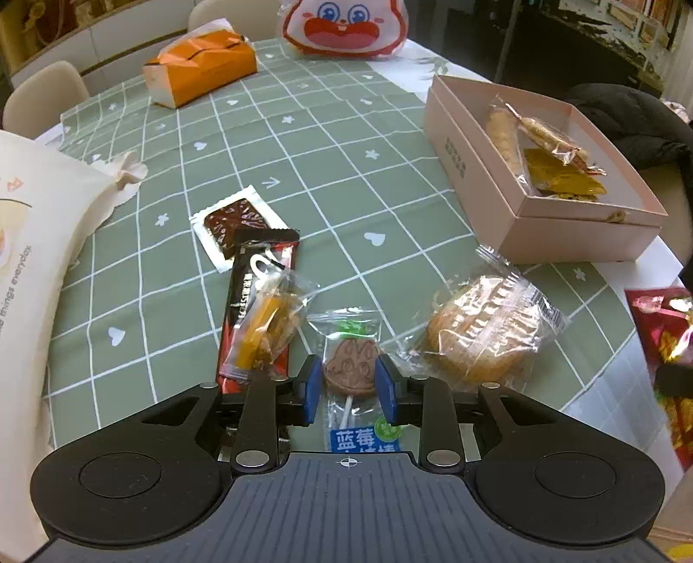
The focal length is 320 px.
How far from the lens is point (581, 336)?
0.191m

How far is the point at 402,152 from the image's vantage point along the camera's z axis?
294 millimetres

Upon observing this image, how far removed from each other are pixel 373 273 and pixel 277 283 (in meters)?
0.064

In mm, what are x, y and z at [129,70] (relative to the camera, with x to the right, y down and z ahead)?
(-845, -828, 821)

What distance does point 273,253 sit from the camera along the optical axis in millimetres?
209

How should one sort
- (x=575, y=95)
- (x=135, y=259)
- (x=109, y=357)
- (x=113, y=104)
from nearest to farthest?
(x=109, y=357)
(x=135, y=259)
(x=113, y=104)
(x=575, y=95)

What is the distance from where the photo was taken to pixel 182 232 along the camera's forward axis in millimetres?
231

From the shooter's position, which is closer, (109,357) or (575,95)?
(109,357)

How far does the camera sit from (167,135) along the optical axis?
1.036ft

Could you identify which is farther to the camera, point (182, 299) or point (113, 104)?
point (113, 104)

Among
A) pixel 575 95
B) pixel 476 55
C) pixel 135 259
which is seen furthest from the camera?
pixel 476 55

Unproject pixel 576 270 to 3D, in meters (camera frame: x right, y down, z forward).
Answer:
(0.193, -0.013, 0.223)

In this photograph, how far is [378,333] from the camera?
0.191m

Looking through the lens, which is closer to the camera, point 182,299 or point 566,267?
point 182,299

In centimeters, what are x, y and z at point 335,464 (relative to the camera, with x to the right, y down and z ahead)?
(-0.3, 3.7, 5.9)

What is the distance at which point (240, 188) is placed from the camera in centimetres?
25.9

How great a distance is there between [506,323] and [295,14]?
540mm

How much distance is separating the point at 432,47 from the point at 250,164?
3.069 metres

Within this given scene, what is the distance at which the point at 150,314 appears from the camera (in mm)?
191

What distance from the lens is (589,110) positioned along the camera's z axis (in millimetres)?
461

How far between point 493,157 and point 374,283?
4.81 inches

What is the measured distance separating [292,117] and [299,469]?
0.357 metres

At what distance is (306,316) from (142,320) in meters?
0.116
